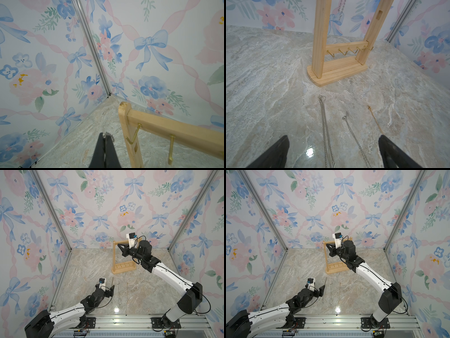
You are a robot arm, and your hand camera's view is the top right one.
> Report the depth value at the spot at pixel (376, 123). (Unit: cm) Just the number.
25.0
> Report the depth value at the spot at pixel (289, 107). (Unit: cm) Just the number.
21.7
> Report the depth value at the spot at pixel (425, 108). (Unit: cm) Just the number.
34.0
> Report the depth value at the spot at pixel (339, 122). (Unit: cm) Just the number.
22.5
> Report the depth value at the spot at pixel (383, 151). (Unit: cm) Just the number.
8.7
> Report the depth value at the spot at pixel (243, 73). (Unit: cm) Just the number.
24.1
